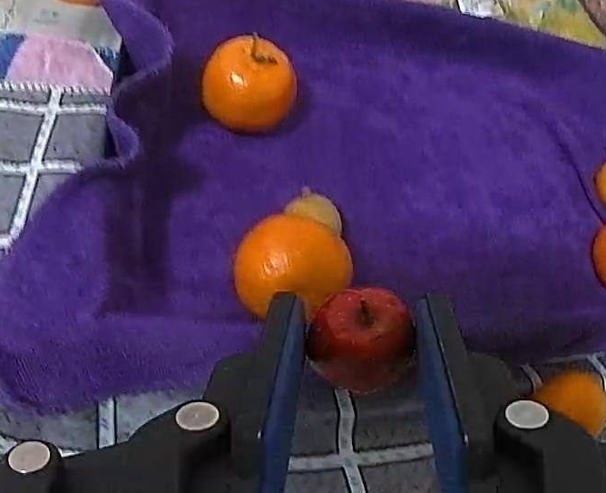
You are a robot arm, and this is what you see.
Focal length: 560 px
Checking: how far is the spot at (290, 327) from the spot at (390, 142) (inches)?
7.5 in
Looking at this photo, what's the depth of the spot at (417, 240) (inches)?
9.8 in
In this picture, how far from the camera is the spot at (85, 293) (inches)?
6.3 in
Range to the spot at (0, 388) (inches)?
6.3 in
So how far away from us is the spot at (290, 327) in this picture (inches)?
4.3 in
